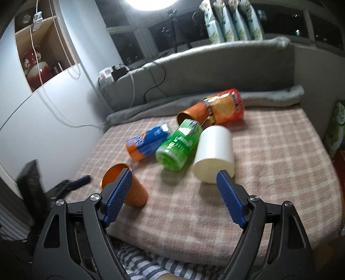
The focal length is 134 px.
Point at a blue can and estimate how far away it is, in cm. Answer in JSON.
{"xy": [149, 141], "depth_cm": 32.7}
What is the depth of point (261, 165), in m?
0.215
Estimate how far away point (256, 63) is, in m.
0.307
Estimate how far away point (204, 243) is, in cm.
15.5
